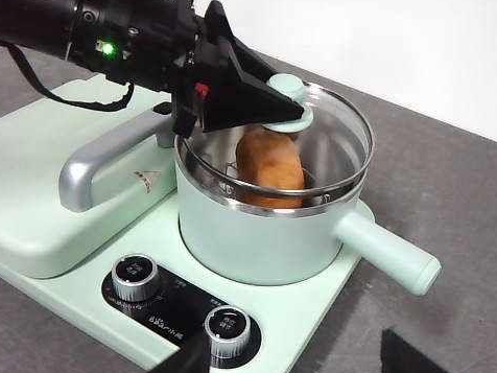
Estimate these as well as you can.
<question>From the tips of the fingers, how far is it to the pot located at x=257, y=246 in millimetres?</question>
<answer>about 239 mm</answer>
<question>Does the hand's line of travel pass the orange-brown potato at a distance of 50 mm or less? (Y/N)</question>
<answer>Y</answer>
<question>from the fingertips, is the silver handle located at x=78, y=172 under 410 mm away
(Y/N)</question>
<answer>Y</answer>
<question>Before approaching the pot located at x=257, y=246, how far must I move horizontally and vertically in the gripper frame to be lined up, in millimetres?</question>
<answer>29 mm left and 66 mm down</answer>
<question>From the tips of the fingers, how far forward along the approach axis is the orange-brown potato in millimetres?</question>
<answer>about 268 mm</answer>
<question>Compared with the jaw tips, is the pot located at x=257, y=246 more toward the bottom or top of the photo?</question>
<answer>top</answer>
